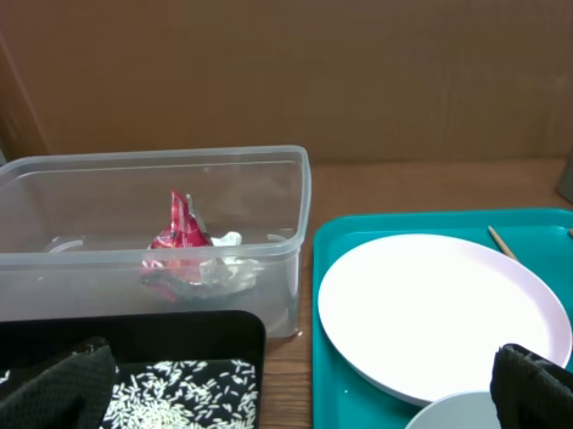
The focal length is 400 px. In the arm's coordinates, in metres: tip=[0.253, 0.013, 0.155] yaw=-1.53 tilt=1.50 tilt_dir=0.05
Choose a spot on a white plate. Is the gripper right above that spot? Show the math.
White plate: at (430, 299)
Spot straight below the gripper: below the picture
Offset right in the picture ≈ 0.101 m
Offset up in the picture ≈ 0.194 m
Picture right, in the arm's axes = (cos(yaw), sin(yaw)) = (cos(-1.53), sin(-1.53)) = (0.041, -0.999)
Picture up, in the arm's axes = (-sin(yaw), cos(yaw)) = (0.999, 0.041)
Move = offset right * picture right + offset up * picture up = 0.101 * (0.041, -0.999) + 0.194 * (0.999, 0.041) = (0.198, -0.093) m
Goal = tip + move = (0.253, 0.013) + (0.198, -0.093) = (0.451, -0.080) m
Length of the move = sqrt(0.198^2 + (-0.093)^2) = 0.219 m
Lined up (within 0.02 m)? 0.219 >= 0.02, so no
